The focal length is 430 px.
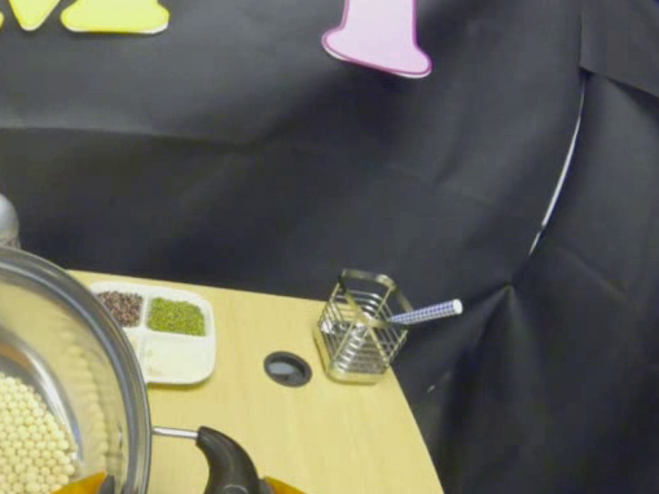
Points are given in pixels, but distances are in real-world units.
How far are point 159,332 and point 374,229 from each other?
0.41 m

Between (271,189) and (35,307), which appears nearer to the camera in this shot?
(35,307)

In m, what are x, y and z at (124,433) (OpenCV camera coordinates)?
(-0.066, 0.071, 0.113)

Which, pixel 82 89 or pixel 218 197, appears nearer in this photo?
pixel 82 89

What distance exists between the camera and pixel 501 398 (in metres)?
0.76

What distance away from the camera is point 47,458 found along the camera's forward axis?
0.13 m

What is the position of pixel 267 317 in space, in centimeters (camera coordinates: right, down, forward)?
(-7.6, 9.8, 50.2)

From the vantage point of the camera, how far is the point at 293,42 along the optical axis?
0.53 m

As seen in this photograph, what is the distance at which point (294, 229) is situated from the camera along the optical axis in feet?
2.15

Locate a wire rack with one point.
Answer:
(359,327)

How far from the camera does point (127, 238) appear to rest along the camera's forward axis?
58.6 centimetres

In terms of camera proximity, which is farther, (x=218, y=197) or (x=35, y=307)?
(x=218, y=197)

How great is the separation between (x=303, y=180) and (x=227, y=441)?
0.53m

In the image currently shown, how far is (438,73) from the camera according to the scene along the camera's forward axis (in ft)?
1.97

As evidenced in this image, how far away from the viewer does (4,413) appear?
0.464 ft

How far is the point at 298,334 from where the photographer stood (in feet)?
1.61

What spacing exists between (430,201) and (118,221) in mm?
503

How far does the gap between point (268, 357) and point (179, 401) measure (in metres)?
0.12
